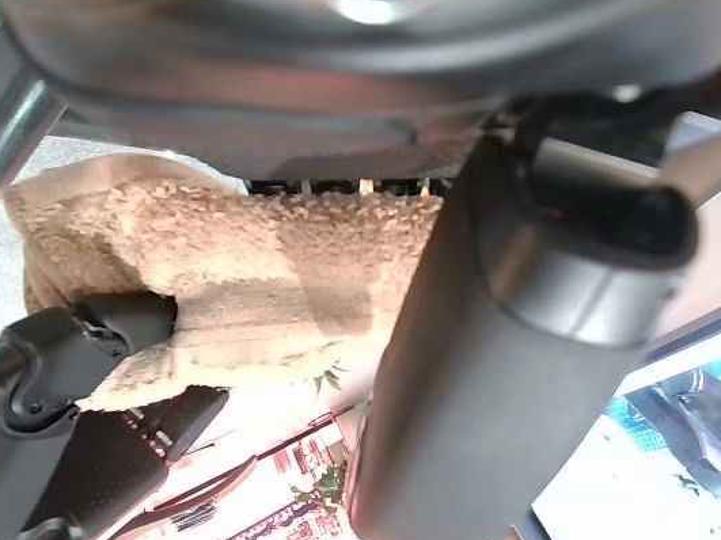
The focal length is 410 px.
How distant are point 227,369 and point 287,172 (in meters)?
0.087

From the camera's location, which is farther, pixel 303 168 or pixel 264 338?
pixel 264 338

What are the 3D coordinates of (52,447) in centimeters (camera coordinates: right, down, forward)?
(-12.1, 7.0, 16.1)

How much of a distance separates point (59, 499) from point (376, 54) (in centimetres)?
22.5

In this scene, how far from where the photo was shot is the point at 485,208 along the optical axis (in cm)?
6.6

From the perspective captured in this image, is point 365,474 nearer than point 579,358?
No

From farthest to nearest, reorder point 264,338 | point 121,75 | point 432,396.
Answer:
point 264,338 → point 432,396 → point 121,75

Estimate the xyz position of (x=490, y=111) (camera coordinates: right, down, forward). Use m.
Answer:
(0.021, -0.025, 0.065)

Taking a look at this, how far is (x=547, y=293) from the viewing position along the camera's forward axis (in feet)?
0.198

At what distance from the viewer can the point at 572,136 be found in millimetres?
60

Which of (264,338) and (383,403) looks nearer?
(383,403)

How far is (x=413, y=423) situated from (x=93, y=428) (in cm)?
18.4

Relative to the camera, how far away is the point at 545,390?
0.233ft

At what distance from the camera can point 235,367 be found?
145 millimetres

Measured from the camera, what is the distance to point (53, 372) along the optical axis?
0.473 feet

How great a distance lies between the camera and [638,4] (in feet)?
0.162

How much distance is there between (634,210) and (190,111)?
69mm

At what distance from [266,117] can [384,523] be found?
0.096 metres

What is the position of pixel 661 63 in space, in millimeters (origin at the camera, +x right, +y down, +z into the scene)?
(41, -28, 55)

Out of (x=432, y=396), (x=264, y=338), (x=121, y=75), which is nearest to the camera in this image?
(x=121, y=75)

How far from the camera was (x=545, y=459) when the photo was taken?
3.19 inches

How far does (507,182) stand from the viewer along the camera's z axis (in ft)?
0.209

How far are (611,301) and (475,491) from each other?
0.174 ft
